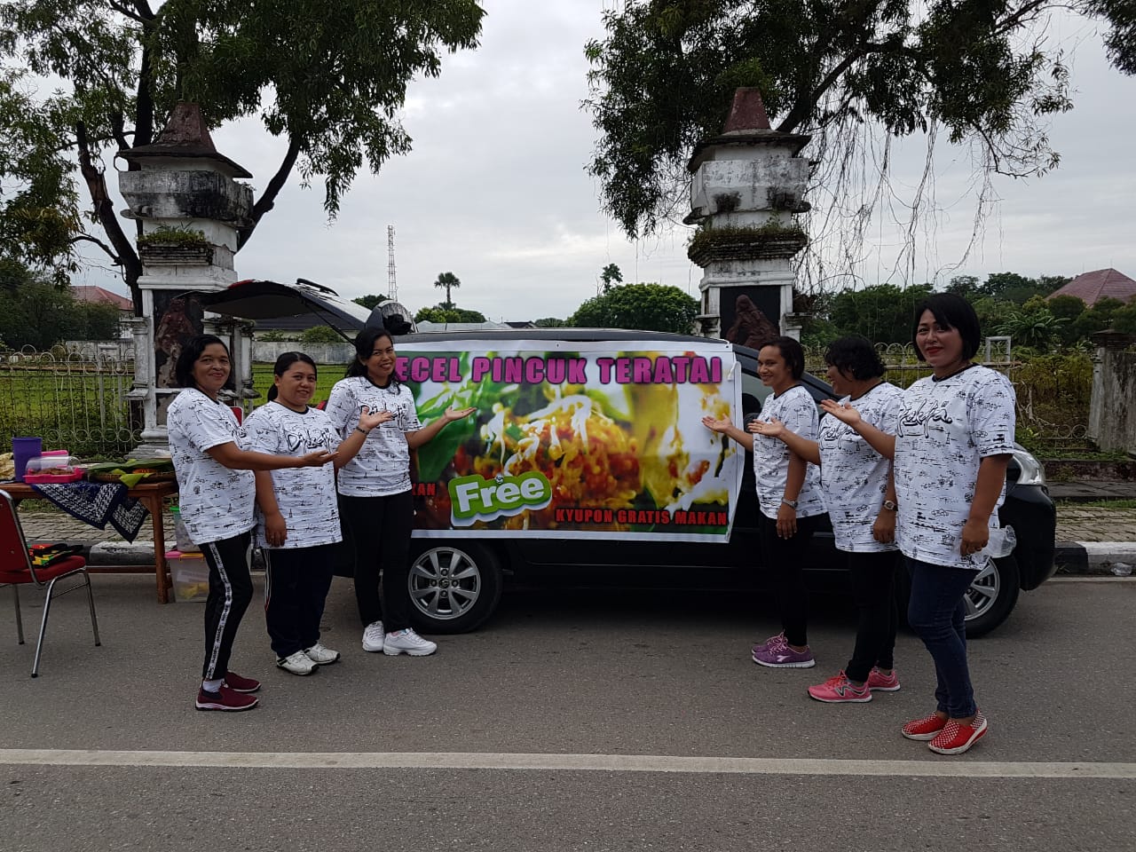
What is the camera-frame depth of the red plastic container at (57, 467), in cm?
533.6
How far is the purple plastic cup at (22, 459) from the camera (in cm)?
536.3
